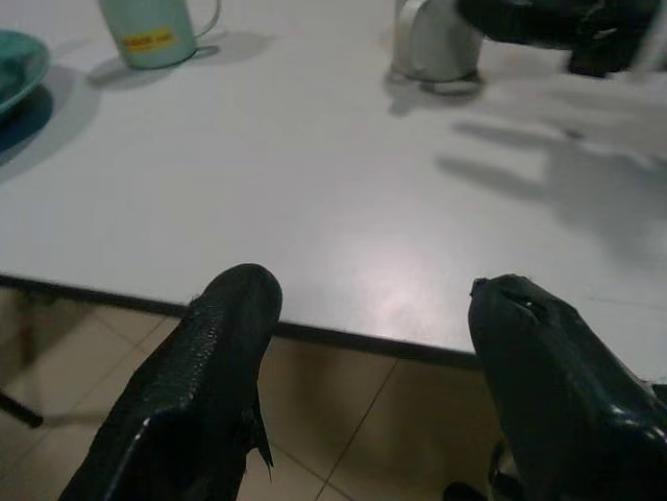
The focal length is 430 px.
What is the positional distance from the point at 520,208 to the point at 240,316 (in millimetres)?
211

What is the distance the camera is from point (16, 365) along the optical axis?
2.911 feet

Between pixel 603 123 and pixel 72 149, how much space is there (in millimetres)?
379

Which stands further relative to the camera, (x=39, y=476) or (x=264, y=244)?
(x=39, y=476)

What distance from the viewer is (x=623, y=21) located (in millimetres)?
205

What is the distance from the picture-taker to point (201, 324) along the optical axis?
7.1cm

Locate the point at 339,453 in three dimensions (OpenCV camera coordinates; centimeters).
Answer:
(0.4, 39.3, 82.1)

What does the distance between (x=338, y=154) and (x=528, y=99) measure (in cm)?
15.2

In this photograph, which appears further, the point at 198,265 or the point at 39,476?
the point at 39,476

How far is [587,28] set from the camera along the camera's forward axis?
0.215 metres

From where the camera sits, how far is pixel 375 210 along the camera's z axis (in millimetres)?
250

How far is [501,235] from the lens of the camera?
23.2 centimetres

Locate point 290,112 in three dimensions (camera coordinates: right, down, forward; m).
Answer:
(-0.036, -0.106, 0.323)

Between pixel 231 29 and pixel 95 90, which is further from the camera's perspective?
pixel 231 29

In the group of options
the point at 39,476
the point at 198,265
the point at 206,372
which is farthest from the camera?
the point at 39,476

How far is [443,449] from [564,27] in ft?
2.585

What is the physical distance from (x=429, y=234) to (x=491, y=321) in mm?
150

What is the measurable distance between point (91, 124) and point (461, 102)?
287 mm

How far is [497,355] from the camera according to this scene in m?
0.085

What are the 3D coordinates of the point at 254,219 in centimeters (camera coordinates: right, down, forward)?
(-4.9, -1.9, 25.2)

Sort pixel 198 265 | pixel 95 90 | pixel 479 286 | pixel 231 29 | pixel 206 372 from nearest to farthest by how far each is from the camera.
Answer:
pixel 206 372 < pixel 479 286 < pixel 198 265 < pixel 95 90 < pixel 231 29

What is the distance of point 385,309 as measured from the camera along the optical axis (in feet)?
0.680

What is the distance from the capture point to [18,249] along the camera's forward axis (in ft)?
0.807
